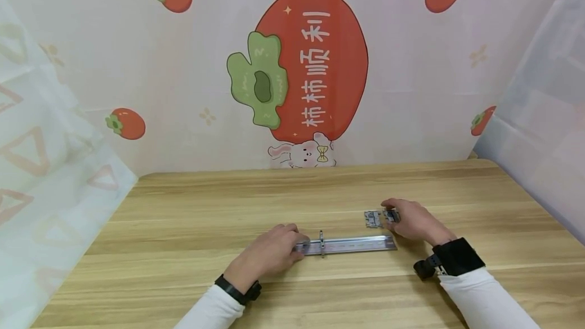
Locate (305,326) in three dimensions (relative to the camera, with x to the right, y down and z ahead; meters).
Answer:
(0.021, 0.282, 0.417)

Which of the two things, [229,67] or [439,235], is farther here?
[229,67]

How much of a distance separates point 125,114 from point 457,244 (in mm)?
699

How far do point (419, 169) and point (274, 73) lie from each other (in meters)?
0.48

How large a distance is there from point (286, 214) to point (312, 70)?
1.205 feet

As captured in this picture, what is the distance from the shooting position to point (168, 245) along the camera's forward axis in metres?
0.57

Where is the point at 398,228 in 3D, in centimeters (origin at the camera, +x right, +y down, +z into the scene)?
(20.1, 13.4, 48.9)

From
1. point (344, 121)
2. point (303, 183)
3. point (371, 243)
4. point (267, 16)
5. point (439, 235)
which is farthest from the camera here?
point (303, 183)

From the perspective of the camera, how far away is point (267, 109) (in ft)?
2.02

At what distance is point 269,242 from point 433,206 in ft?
1.30

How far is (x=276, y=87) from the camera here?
0.57 metres

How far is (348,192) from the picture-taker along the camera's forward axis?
2.175 ft

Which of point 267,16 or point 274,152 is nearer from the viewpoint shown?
point 267,16

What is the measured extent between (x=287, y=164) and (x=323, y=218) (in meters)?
0.23

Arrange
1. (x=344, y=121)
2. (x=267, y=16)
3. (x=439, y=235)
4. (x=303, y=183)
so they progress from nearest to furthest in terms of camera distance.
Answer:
(x=439, y=235), (x=267, y=16), (x=344, y=121), (x=303, y=183)

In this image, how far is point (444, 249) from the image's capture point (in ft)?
1.34

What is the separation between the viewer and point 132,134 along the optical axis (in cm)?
63.6

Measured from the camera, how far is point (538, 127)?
593 millimetres

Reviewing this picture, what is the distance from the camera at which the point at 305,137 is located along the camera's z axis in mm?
706

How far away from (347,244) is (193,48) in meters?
0.53

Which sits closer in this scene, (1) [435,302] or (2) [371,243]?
(1) [435,302]

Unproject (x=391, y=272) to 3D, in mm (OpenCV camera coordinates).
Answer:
(183, 221, 481)

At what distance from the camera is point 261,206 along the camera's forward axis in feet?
2.12
